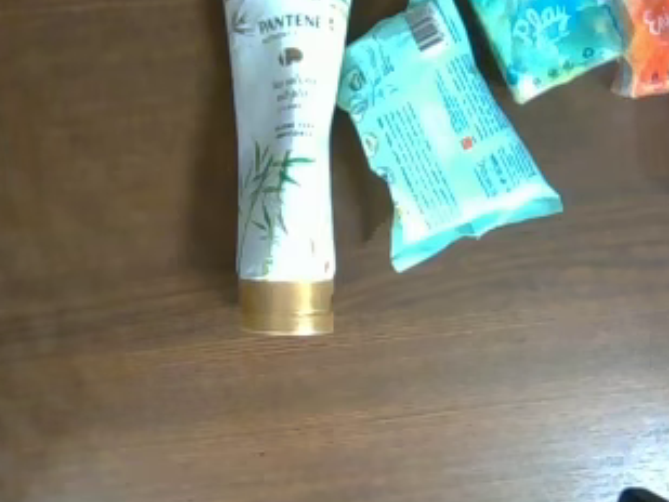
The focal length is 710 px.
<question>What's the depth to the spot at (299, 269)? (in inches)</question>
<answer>13 inches</answer>
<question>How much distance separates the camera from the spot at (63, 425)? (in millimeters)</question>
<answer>372 millimeters</answer>
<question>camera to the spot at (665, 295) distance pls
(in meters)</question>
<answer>0.40 meters</answer>
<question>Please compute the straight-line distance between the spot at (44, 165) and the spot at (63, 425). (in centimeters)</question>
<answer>14 centimeters</answer>
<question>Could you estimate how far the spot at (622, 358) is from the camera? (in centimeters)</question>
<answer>40 centimeters</answer>
